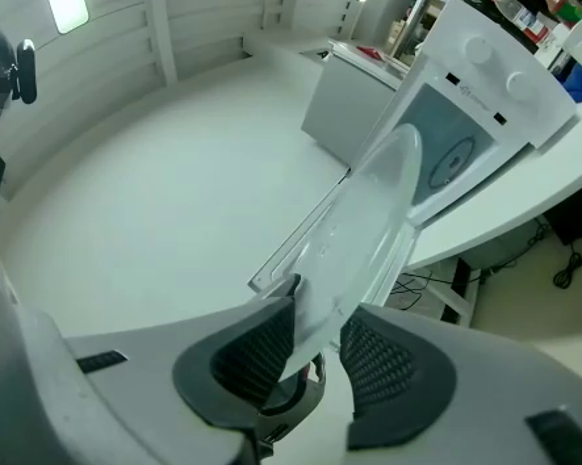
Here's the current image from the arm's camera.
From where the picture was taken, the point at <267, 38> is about 145.0 centimeters away.
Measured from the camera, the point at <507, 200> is 21.2 centimeters away.
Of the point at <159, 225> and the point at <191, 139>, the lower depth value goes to the point at <159, 225>.
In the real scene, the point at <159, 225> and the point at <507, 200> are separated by 123.5 centimeters, point to point.
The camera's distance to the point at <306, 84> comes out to 148.3 centimeters.
